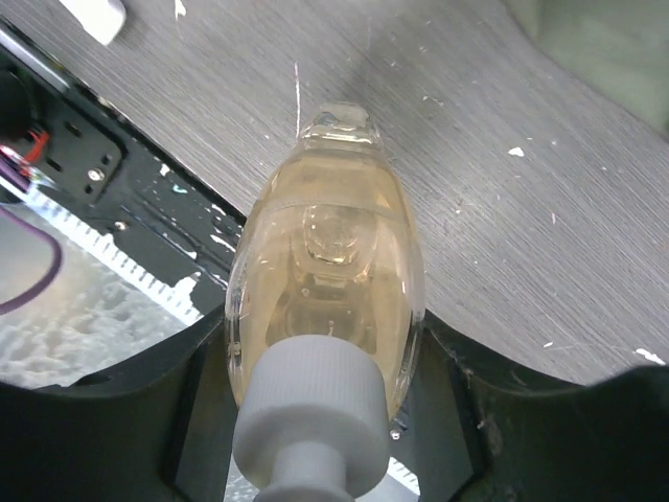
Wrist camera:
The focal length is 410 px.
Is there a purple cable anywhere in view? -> Yes, a purple cable curves in at the left edge.
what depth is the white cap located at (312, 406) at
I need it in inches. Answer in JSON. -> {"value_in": 2.8}
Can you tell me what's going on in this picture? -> Dark gripper fingers are on either side of a clear bottle with a white top and pale yellowish contents, above a scuffed grey surface with a black metal part and a purple cable off to the left.
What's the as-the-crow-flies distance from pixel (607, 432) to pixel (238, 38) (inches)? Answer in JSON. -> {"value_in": 13.3}
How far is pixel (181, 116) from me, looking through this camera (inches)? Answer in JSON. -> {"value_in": 13.4}
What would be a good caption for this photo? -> A clear bottle with a white top between two dark gripper fingers.
